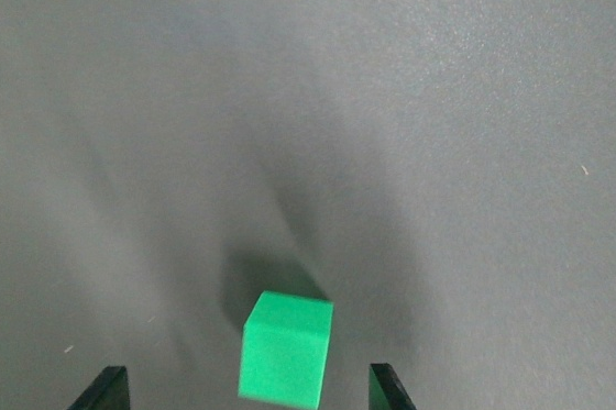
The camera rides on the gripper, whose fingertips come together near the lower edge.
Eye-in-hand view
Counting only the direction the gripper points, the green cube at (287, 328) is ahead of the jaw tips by 1.3 centimetres.
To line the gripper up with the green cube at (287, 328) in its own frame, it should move 1.5 centimetres to the right and 2.2 centimetres up.
